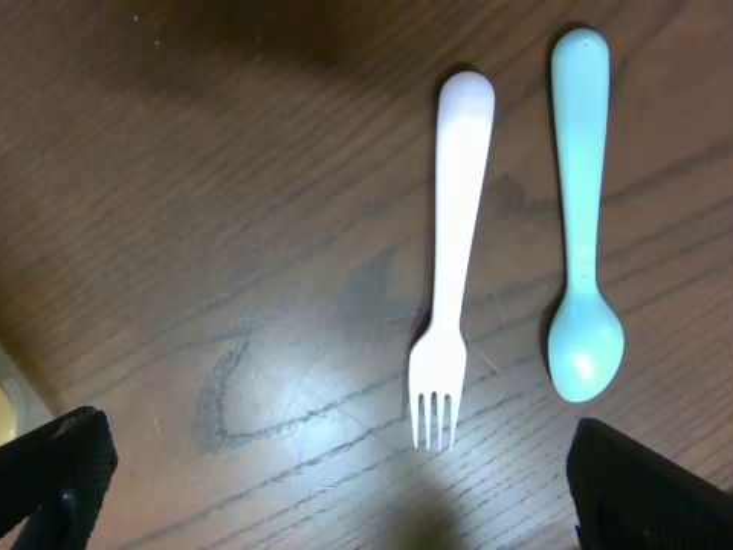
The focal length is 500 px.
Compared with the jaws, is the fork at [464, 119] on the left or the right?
right
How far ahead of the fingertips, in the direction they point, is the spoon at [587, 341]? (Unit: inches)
4.3
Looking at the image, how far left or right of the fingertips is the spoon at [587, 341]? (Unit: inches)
4.3 right
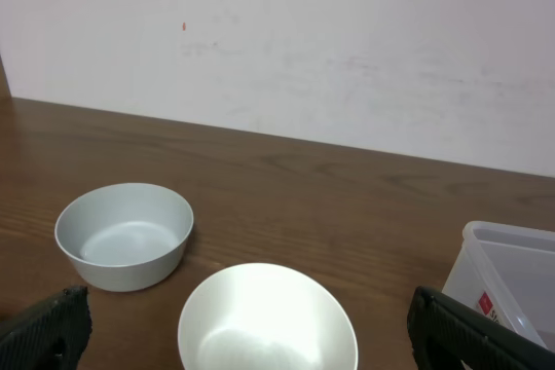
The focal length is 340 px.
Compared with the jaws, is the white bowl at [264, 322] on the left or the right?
right
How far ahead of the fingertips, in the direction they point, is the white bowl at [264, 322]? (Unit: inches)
5.0
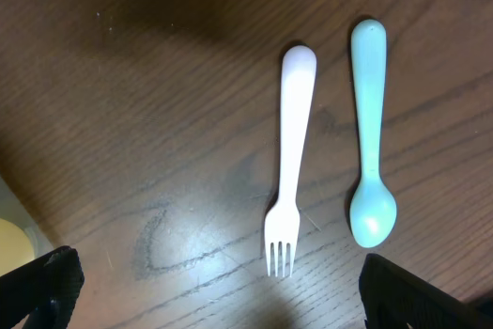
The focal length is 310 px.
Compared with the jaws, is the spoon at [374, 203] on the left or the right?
right
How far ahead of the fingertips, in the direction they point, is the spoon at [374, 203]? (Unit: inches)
4.3
